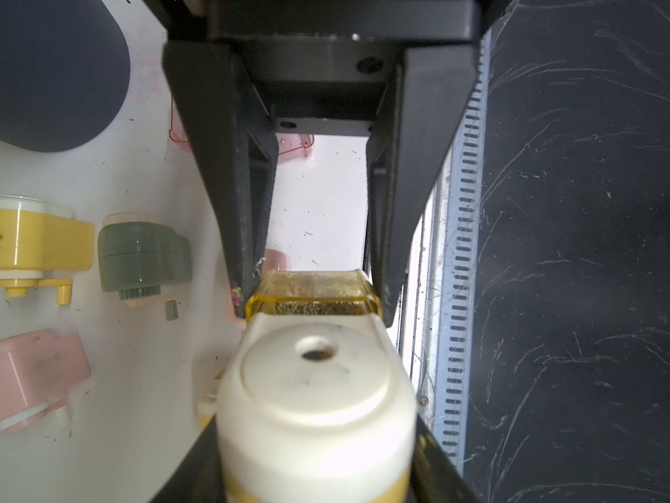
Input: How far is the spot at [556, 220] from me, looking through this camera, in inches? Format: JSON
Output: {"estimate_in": 14.0}
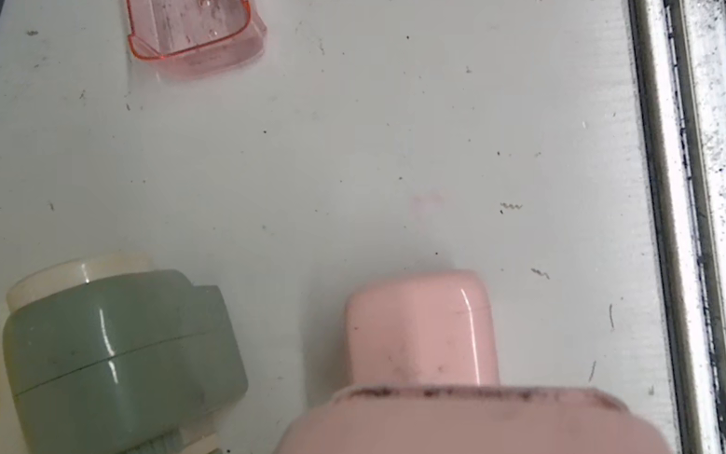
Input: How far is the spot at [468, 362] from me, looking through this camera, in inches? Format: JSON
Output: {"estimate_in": 8.5}
